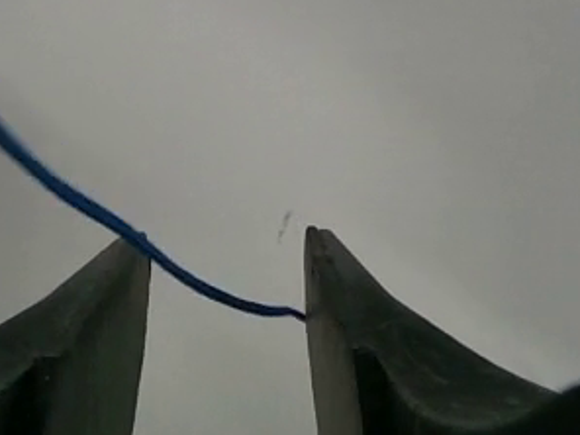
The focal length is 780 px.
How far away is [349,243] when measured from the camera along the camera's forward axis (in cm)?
29.1

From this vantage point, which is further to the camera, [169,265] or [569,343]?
[169,265]

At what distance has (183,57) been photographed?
35.4 cm

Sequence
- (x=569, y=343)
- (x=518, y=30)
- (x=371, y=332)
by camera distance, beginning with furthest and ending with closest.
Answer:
1. (x=518, y=30)
2. (x=569, y=343)
3. (x=371, y=332)

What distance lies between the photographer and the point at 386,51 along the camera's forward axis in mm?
301

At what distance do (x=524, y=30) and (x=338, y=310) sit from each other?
203 millimetres

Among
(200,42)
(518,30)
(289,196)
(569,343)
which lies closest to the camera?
(569,343)

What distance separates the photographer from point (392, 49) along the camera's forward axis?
0.300m

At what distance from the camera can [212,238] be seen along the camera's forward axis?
0.322 meters

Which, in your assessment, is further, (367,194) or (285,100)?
(285,100)

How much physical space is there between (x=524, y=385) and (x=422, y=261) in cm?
19.6

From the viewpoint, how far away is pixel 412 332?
0.097 metres

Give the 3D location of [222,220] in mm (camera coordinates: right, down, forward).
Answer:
(-28, 1, 322)

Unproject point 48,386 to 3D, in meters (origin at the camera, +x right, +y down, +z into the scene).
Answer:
(-0.025, 0.017, 0.080)

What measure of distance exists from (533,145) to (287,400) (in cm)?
12.6

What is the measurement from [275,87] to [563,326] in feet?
0.485

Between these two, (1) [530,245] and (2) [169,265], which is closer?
(1) [530,245]

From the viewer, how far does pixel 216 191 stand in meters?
0.327

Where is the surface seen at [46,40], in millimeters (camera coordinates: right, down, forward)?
(-132, -96, 406)

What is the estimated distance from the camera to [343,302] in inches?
4.25

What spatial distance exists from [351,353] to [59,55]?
348 millimetres

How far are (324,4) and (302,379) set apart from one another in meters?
0.152

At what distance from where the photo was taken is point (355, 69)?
0.306m
